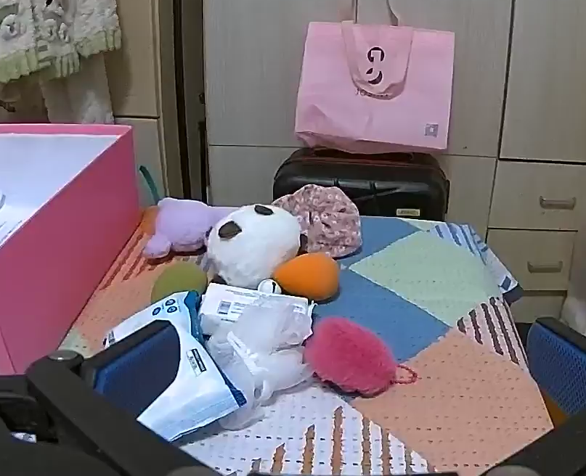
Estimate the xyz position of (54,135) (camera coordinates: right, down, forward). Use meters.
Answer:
(-0.260, -0.106, 0.540)

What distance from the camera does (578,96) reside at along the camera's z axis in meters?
1.10

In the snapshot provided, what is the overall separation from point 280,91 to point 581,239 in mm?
835

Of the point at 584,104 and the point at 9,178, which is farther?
the point at 584,104

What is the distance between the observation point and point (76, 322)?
418mm

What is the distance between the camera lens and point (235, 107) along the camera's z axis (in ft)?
4.02

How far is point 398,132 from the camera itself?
1.04 metres

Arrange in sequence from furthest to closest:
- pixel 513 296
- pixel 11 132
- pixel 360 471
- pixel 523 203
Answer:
1. pixel 523 203
2. pixel 513 296
3. pixel 11 132
4. pixel 360 471

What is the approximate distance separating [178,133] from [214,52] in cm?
34.3

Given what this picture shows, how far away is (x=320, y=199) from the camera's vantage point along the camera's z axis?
523mm

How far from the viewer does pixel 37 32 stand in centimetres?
101.7

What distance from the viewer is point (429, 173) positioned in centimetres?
106.1

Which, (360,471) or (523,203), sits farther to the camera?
(523,203)

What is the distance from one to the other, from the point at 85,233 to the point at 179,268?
0.09 meters

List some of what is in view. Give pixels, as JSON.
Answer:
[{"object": "tissue pack", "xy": [186, 375]}]

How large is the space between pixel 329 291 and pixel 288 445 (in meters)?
0.15

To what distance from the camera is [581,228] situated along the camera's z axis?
1245 millimetres

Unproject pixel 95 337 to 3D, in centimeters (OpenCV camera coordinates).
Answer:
(-15.7, 7.9, 40.4)
